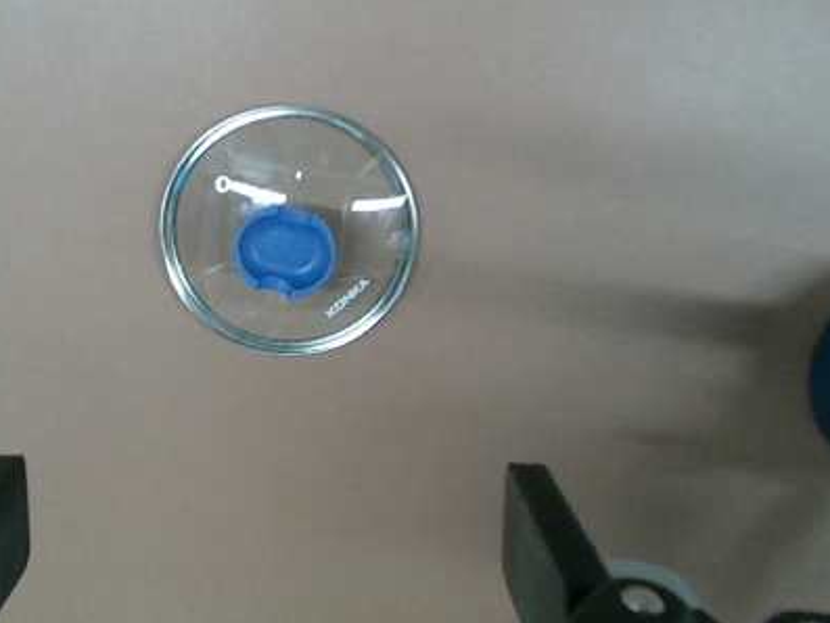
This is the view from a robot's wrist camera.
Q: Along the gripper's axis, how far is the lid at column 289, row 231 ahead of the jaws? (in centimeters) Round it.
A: roughly 33 cm
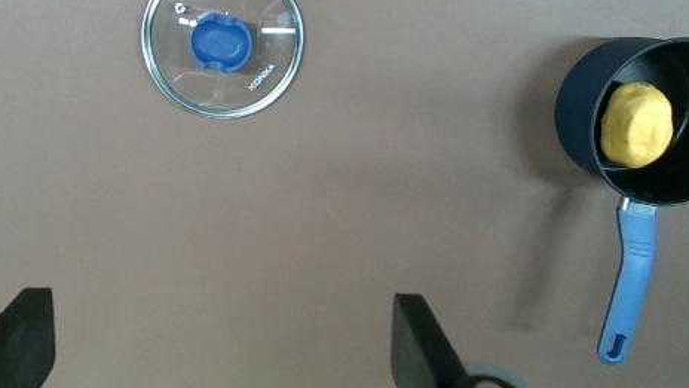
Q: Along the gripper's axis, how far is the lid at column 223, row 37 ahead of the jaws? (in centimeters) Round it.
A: roughly 41 cm
